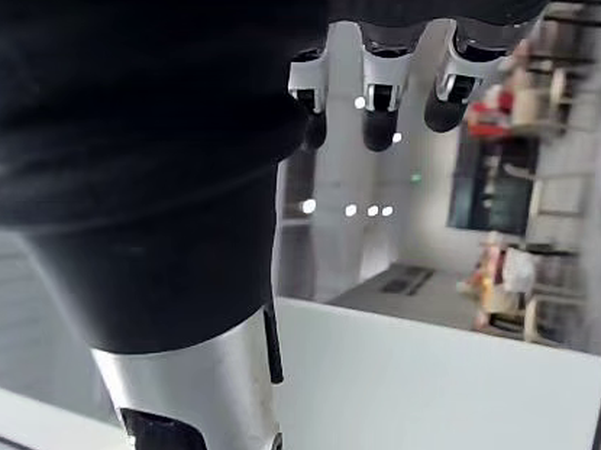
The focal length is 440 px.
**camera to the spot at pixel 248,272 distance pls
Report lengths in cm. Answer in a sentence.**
Seen from the camera, the spot at pixel 248,272 lies at a depth of 6.4 centimetres.

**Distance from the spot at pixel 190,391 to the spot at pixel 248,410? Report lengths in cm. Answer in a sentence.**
Measured in 3D, the distance from the spot at pixel 248,410 to the spot at pixel 190,391 is 1.1 centimetres.

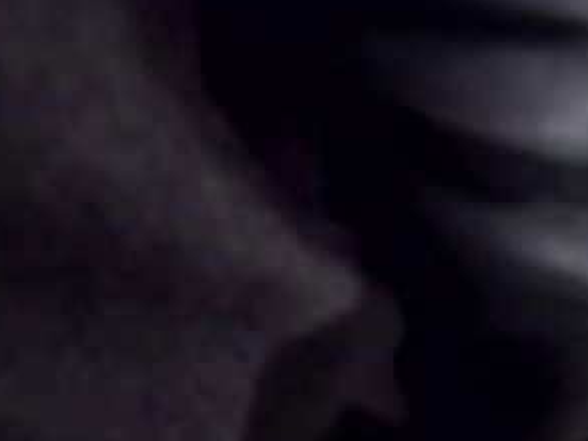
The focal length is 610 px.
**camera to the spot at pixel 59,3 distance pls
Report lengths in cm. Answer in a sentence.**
Seen from the camera, the spot at pixel 59,3 lies at a depth of 6.7 centimetres.

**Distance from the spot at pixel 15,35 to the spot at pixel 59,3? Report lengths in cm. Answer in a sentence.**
Measured in 3D, the distance from the spot at pixel 59,3 to the spot at pixel 15,35 is 0.6 centimetres.

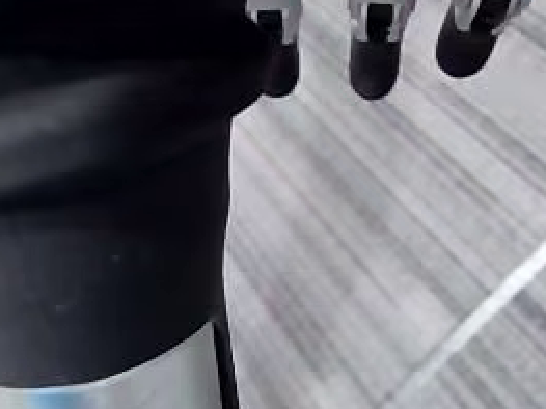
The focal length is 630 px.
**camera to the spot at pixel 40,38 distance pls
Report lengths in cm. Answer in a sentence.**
Seen from the camera, the spot at pixel 40,38 lies at a depth of 5.1 centimetres.

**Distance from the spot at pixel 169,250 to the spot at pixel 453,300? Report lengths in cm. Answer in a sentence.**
Measured in 3D, the distance from the spot at pixel 453,300 to the spot at pixel 169,250 is 49.5 centimetres.

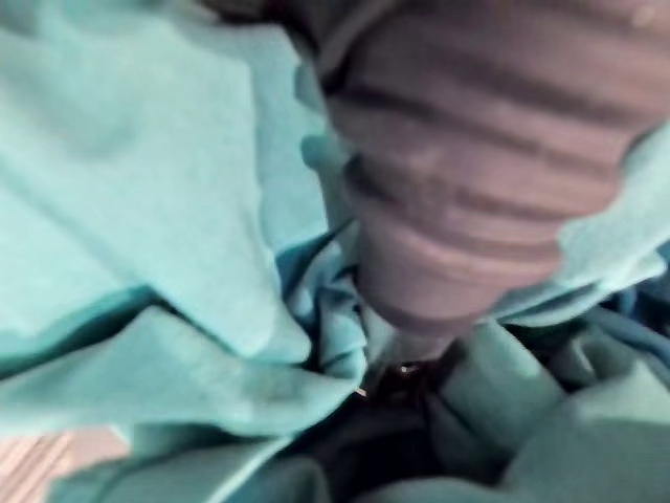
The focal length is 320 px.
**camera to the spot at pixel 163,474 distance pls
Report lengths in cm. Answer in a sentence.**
Seen from the camera, the spot at pixel 163,474 lies at a depth of 6.1 centimetres.

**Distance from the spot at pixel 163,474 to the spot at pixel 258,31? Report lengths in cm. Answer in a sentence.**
Measured in 3D, the distance from the spot at pixel 258,31 to the spot at pixel 163,474 is 8.7 centimetres.

